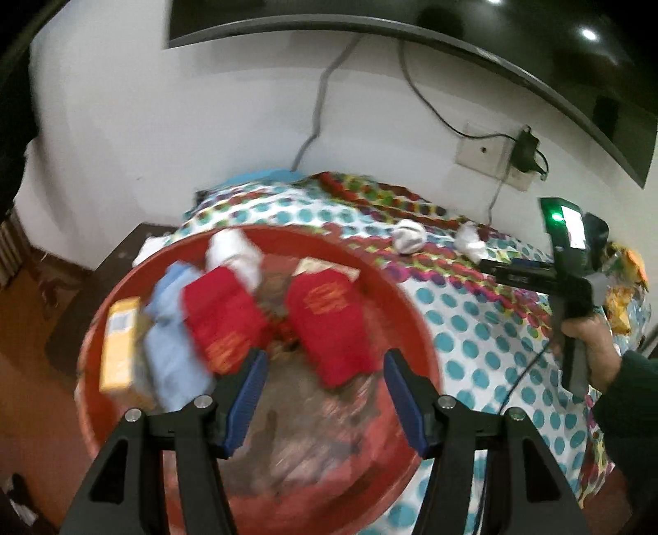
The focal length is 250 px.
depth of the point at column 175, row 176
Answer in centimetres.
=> Depth: 49 centimetres.
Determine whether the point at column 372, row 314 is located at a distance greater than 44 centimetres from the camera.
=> No.
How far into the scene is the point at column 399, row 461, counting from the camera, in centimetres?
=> It's 14 centimetres away.
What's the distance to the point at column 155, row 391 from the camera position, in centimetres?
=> That's 17 centimetres.
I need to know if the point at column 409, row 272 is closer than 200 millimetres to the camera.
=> No.
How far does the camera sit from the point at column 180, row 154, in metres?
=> 0.45 metres or so.
